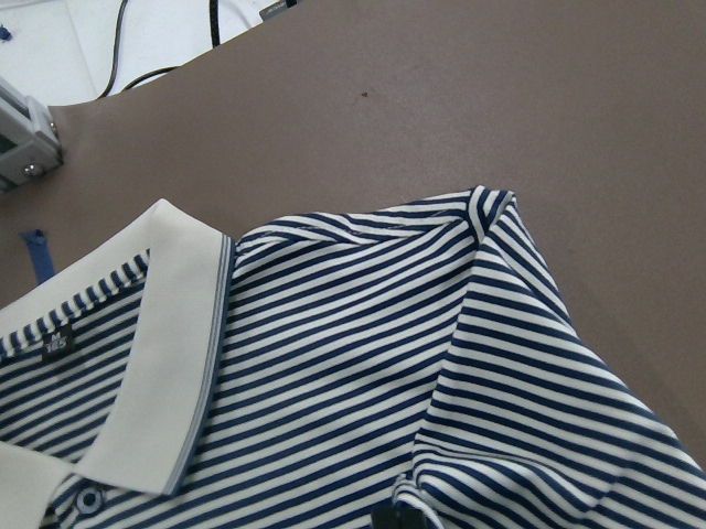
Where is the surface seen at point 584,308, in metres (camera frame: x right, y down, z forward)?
(0.094, 0.019, 0.209)

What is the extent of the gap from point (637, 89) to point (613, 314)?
0.365 feet

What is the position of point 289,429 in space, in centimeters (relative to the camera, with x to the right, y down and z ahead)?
(-2.6, 6.8, 20.8)

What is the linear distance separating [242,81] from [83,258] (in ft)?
0.411

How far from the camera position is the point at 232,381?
218 mm

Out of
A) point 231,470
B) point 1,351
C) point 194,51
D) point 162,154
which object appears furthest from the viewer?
point 194,51

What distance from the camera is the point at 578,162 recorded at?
232 mm

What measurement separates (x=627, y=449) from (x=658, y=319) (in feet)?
0.185

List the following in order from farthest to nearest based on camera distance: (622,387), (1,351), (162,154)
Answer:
(162,154) → (1,351) → (622,387)

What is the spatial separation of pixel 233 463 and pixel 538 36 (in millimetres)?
248

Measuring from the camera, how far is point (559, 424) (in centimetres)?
18.3

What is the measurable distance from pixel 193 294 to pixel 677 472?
7.74 inches

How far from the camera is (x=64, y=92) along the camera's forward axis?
448 millimetres

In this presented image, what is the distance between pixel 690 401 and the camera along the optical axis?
0.191 m

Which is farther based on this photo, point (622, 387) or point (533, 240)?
point (533, 240)

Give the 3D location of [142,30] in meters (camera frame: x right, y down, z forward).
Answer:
(-0.191, -0.210, 0.459)

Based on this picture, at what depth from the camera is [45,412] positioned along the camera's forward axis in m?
0.230

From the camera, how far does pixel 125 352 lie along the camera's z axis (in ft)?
0.769

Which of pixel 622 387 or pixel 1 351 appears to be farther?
pixel 1 351

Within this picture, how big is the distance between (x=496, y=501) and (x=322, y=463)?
2.63 inches

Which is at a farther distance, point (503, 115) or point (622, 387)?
point (503, 115)

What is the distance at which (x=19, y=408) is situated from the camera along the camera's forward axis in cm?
23.2

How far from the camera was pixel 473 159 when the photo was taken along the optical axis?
0.241 metres
